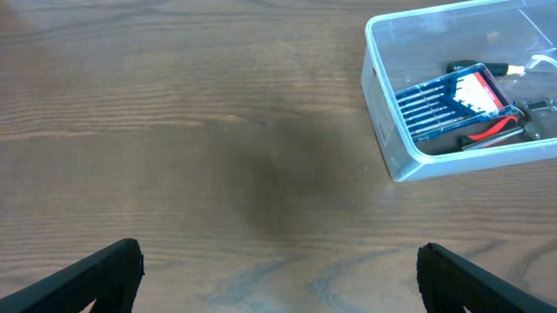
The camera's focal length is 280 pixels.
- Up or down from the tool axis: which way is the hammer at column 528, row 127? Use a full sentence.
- In the tool frame, pointing straight at the hammer at column 528, row 127 requires the gripper to move down.
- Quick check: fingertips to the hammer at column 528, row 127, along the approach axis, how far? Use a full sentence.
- Counting only the direction the gripper points, the hammer at column 528, row 127 is ahead of the jaw tips by 26.4 centimeters.
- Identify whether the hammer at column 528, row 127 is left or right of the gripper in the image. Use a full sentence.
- With respect to the fingers, the hammer at column 528, row 127 is located on the right.
